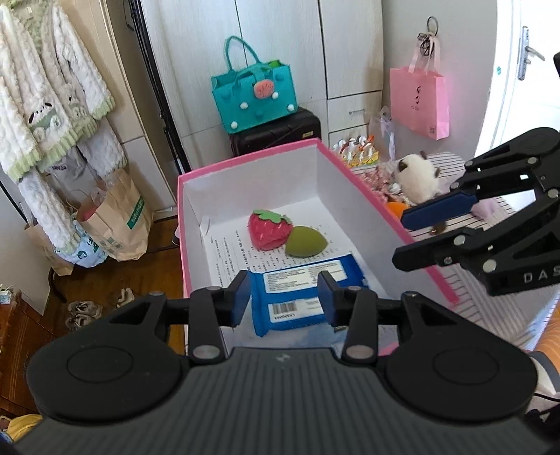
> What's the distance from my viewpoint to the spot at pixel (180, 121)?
98.2 cm.
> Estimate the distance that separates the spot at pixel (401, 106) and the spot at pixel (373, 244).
97.1 cm.
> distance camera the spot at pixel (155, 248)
120.6 cm.
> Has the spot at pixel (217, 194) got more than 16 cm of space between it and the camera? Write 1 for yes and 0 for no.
1
